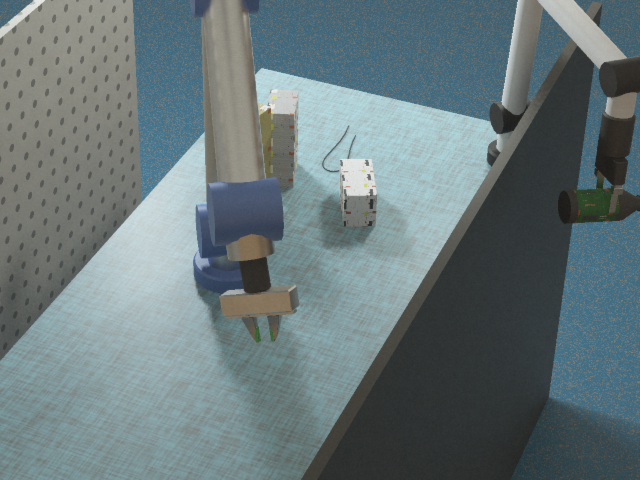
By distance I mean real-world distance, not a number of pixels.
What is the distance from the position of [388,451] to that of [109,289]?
2.446 feet

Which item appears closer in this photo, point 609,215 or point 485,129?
point 609,215

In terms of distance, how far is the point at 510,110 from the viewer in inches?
133.38

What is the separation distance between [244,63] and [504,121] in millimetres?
816

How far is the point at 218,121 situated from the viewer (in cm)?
269.7

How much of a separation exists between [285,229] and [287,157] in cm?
16.2

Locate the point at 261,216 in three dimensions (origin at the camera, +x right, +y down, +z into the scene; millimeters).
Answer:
(-90, -36, 2610)

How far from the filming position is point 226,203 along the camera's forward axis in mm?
2602

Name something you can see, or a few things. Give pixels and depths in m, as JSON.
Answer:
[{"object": "box", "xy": [284, 135], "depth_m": 3.324}]

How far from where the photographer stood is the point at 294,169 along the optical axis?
339.1cm

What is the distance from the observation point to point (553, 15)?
3.132 m

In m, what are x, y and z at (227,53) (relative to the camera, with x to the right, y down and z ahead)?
(-0.150, -0.302, 2.736)

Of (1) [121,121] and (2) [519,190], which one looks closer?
(2) [519,190]

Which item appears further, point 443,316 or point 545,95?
point 545,95

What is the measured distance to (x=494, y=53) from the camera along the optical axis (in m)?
5.302

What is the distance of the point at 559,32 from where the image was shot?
5422 mm

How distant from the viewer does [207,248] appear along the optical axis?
3.056 metres

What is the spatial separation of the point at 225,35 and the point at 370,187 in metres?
0.624
